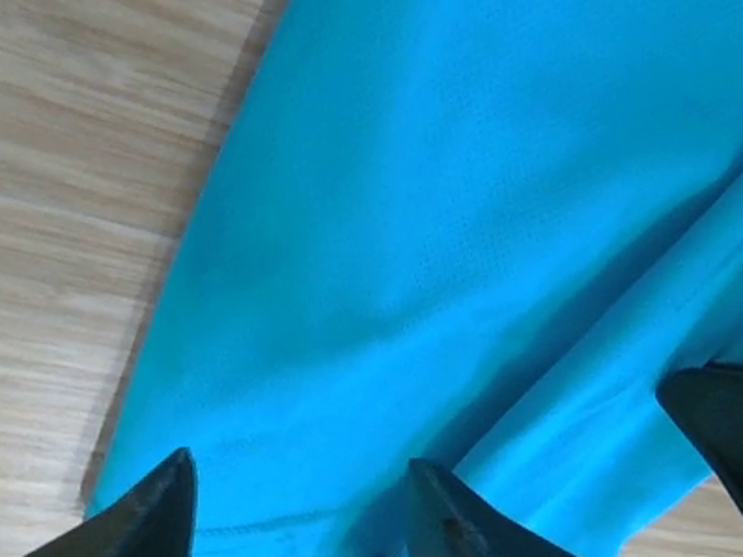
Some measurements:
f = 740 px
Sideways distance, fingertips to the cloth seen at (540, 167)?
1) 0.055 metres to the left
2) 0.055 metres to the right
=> 2)
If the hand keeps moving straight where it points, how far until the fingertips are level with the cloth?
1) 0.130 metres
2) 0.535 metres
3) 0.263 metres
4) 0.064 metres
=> 4)
